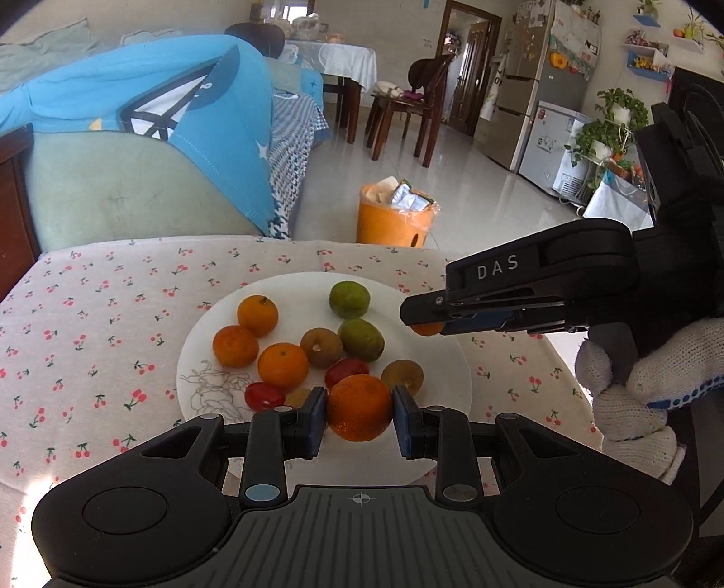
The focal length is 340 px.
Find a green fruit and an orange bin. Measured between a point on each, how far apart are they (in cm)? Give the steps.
Green fruit: at (363, 342), depth: about 23.1 cm
Orange bin: at (380, 223), depth: about 75.6 cm
Difference in the image plane: about 22.9 cm
Depth difference = 75.6 - 23.1 = 52.5 cm
Total distance = sqrt(difference in the image plane^2 + depth difference^2) = sqrt(22.9^2 + 52.5^2) = 57.3 cm
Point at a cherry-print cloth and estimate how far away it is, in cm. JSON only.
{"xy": [96, 323], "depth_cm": 22.6}
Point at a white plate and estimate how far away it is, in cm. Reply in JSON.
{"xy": [207, 386], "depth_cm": 19.9}
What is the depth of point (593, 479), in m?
0.06
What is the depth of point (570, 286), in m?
0.12
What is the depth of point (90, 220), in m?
0.29
